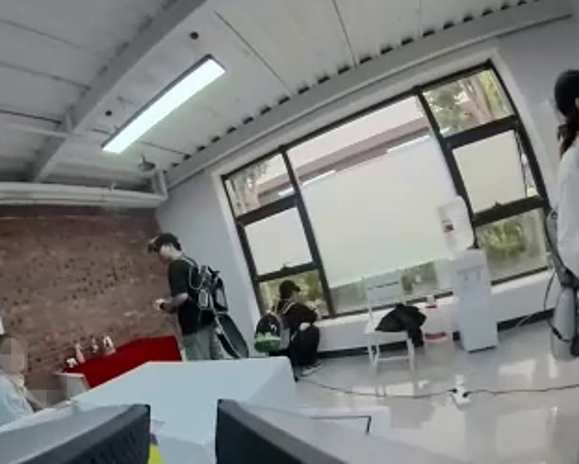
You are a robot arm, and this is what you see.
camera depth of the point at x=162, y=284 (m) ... 3.61
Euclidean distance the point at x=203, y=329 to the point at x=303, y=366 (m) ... 1.37
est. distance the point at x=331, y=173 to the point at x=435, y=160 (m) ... 1.14
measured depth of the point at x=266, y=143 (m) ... 3.42
